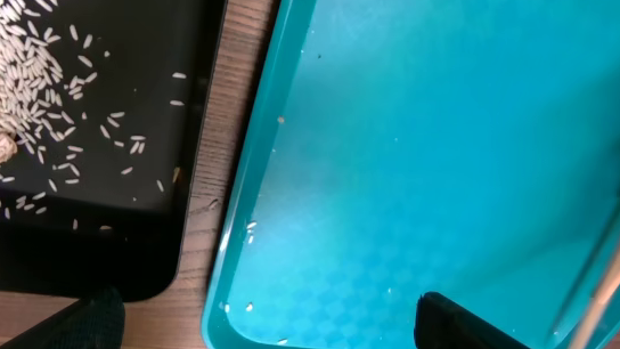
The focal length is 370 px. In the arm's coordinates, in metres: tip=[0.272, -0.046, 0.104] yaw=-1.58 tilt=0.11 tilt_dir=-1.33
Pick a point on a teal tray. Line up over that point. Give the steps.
Teal tray: at (438, 157)
Going straight down, the gripper lands at: (247, 160)
Offset right in the picture ≈ 0.109 m
Offset up in the picture ≈ -0.007 m
Picture right, in the arm's axes = (cos(yaw), sin(yaw)) = (cos(-1.58), sin(-1.58)) = (-0.009, -1.000)
Picture up, in the arm's axes = (-sin(yaw), cos(yaw)) = (1.000, -0.009)
Move = offset right × picture right + offset up × picture up = 0.109 × (-0.009, -1.000) + (-0.007) × (1.000, -0.009) = (-0.008, -0.109) m
New position = tip + move = (0.272, -0.046) + (-0.008, -0.109) = (0.264, -0.155) m
Length of the move = √((-0.008)² + (-0.109)²) = 0.109 m
Lined up already (within 0.02 m)? 0.109 ≥ 0.02, so no
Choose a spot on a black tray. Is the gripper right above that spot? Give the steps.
Black tray: at (149, 13)
Going straight down, the gripper lands at: (247, 160)
Offset right in the picture ≈ -0.041 m
Offset up in the picture ≈ 0.068 m
Picture right, in the arm's axes = (cos(yaw), sin(yaw)) = (cos(-1.58), sin(-1.58)) = (-0.009, -1.000)
Picture up, in the arm's axes = (-sin(yaw), cos(yaw)) = (1.000, -0.009)
Move = offset right × picture right + offset up × picture up = -0.041 × (-0.009, -1.000) + 0.068 × (1.000, -0.009) = (0.068, 0.040) m
New position = tip + move = (0.272, -0.046) + (0.068, 0.040) = (0.340, -0.006) m
Length of the move = √(0.068² + 0.040²) = 0.079 m
Lined up (within 0.02 m)? 0.079 ≥ 0.02, so no
